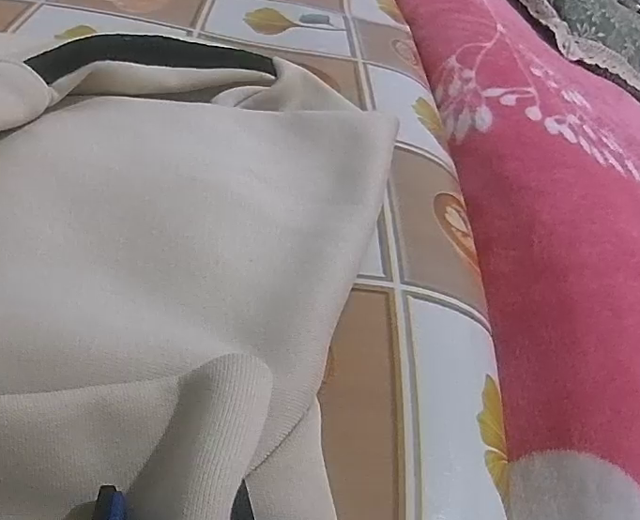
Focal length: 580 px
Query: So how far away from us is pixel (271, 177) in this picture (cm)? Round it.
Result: approximately 21 cm
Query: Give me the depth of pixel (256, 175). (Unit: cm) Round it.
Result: approximately 21 cm
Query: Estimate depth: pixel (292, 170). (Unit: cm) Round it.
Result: approximately 22 cm
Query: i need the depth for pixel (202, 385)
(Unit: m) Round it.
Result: approximately 0.12 m
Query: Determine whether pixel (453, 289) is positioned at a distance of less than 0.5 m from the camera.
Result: yes
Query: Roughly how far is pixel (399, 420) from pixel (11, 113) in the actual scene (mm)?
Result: approximately 166 mm
